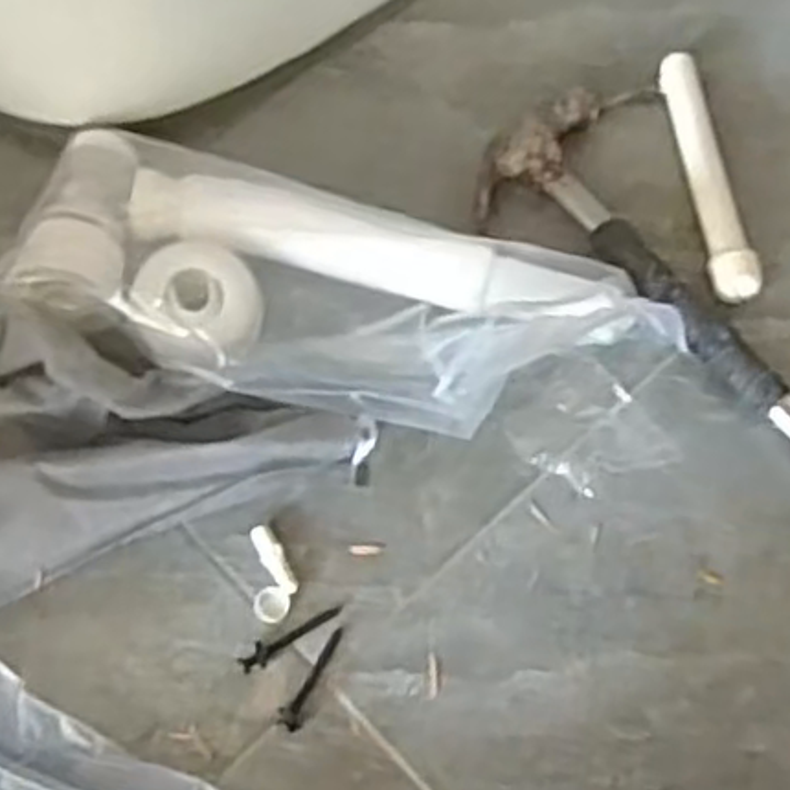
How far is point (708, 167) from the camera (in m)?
0.68
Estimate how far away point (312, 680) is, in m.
0.60
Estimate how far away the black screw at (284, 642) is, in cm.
61.0
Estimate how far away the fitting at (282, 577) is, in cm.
62.4
